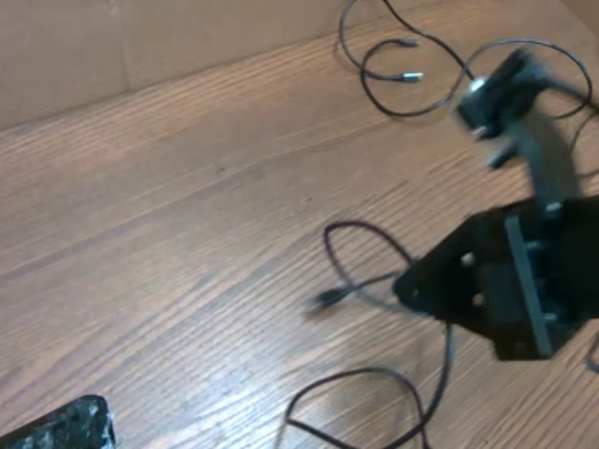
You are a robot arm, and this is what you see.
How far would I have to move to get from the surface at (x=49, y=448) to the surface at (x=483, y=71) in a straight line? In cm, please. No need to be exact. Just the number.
81

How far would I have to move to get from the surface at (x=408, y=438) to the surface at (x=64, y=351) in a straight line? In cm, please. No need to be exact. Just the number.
33

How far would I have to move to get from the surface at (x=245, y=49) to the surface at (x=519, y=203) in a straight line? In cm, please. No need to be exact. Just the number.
55

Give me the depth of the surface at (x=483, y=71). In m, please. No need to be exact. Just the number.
0.78

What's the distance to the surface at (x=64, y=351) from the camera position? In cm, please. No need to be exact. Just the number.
51

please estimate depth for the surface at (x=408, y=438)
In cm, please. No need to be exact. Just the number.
50

